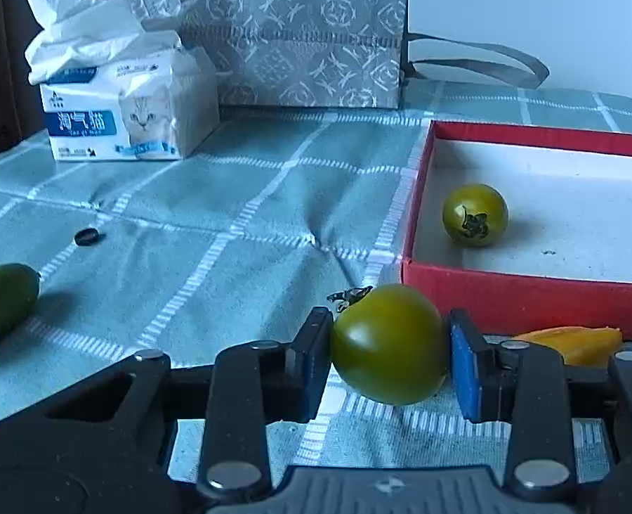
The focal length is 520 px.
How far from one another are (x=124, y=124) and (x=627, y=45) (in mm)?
672

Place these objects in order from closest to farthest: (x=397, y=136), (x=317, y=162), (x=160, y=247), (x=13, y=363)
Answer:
(x=13, y=363) → (x=160, y=247) → (x=317, y=162) → (x=397, y=136)

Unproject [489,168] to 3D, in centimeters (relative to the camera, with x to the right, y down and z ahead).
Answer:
(12.2, -6.2, 35.3)

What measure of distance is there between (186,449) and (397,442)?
2.90 inches

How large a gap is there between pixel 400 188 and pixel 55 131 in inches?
11.47

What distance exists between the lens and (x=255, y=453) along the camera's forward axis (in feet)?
0.232

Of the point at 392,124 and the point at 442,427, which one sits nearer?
the point at 442,427

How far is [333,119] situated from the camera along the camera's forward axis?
460 millimetres

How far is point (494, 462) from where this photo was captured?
0.165 meters

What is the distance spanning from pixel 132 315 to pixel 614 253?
0.837 feet

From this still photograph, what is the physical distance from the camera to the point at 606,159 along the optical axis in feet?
1.092

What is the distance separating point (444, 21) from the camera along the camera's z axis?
68.3 centimetres

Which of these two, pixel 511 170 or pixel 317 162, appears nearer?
pixel 511 170

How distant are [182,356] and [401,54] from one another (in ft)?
1.184

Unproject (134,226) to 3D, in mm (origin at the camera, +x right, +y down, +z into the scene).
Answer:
(-113, -17, 313)

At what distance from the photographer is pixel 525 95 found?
0.512m

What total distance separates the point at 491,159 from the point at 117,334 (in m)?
0.271

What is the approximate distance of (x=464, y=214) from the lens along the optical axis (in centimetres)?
26.0

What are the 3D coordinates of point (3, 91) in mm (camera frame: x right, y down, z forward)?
(-654, -309, 901)

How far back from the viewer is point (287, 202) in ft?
1.081

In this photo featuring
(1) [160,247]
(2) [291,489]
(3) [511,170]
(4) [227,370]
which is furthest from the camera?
(3) [511,170]

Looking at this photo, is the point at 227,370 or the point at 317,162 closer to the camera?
the point at 227,370

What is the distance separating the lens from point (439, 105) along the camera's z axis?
0.478 meters
